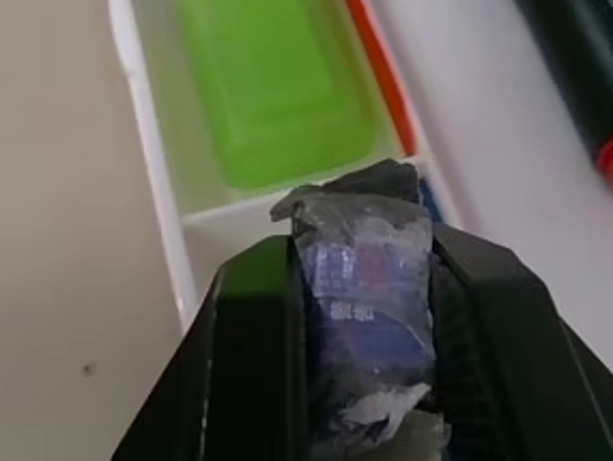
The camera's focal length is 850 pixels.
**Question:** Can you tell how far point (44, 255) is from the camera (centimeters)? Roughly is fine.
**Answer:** 14

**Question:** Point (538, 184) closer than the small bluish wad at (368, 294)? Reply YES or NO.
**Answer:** NO

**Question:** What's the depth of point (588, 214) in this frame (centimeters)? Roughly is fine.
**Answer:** 14

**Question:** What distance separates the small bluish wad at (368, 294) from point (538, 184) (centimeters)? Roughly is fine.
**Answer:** 6

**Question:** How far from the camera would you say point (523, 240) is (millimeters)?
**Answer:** 135

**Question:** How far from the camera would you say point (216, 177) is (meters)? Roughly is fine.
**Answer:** 0.14

